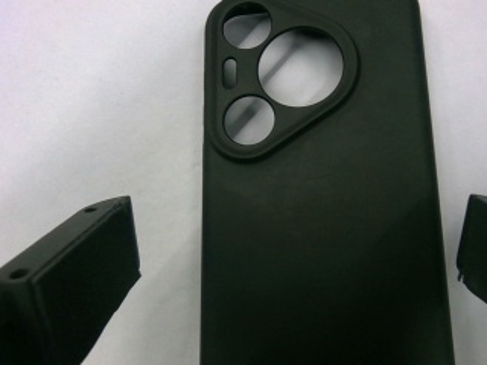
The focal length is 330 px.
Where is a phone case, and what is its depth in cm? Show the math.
Location: (321, 228)
Edges: (203, 182), (436, 182)
Apparent size = 436 − 203 = 233 px
Actual size ≈ 7.9 cm
Distance = focal length × actual size ÷ apparent size = 330 × 7.9 ÷ 233 = 11.2 cm
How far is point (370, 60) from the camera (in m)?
0.12
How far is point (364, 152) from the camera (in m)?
0.11
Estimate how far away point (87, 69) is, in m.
0.14
